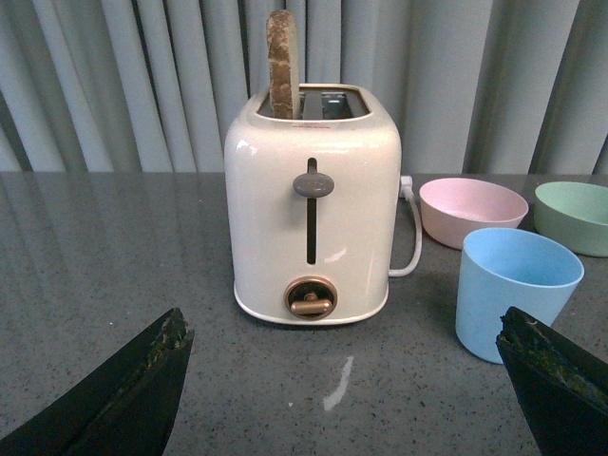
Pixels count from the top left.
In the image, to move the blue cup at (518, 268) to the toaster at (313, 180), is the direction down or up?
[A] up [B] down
A
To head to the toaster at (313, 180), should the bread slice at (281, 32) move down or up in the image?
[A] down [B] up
A
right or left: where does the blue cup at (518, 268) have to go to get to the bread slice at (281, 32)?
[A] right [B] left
B
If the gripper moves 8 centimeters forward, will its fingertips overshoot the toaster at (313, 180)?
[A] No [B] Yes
A
